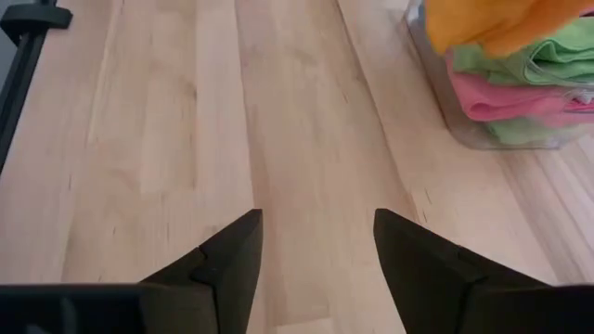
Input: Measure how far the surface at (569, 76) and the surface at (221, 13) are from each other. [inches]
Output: roughly 14.3in
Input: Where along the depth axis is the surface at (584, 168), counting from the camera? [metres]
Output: roughly 0.325m
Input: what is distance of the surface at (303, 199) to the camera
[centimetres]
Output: roughly 26.2cm
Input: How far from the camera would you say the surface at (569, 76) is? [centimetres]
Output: roughly 26.4cm
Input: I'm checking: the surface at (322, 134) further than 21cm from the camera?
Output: yes
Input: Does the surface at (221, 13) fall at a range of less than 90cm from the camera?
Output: yes
